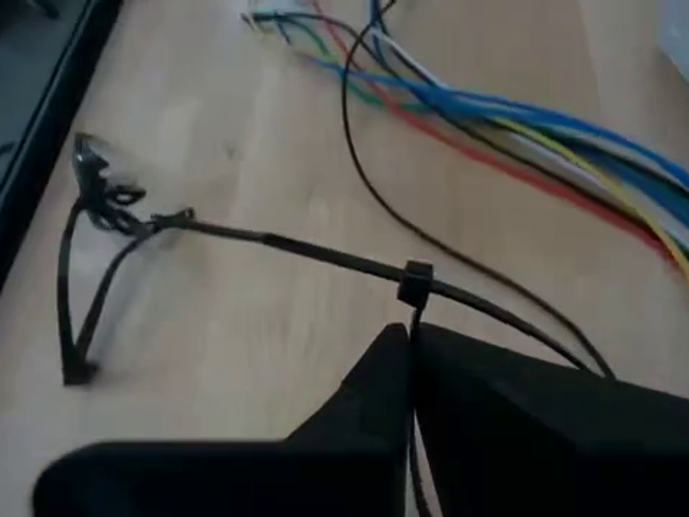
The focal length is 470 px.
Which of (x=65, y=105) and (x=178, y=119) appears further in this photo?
(x=65, y=105)

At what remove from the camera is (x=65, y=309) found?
0.768 feet

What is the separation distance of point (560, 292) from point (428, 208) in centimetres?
6.3

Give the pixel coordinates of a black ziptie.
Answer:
(319,254)

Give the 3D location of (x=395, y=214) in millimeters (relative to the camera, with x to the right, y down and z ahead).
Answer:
(21, -18, 192)

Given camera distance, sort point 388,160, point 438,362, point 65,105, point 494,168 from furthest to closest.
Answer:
point 65,105 → point 388,160 → point 494,168 → point 438,362

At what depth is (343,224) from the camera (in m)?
0.20

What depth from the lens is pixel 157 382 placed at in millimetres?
211

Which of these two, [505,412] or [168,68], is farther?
[168,68]

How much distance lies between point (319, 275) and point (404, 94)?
0.319 feet

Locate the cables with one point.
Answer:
(600,173)

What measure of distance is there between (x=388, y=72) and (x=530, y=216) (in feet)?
0.37

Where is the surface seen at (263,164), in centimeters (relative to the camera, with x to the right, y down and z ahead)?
(-4.1, -4.8, 24.3)

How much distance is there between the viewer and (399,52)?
23.5 cm

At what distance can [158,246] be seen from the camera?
0.25 meters

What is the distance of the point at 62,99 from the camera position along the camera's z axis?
0.35 meters

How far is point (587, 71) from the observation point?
182 millimetres

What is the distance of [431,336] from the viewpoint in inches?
3.46

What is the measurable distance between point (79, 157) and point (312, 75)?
0.411 feet
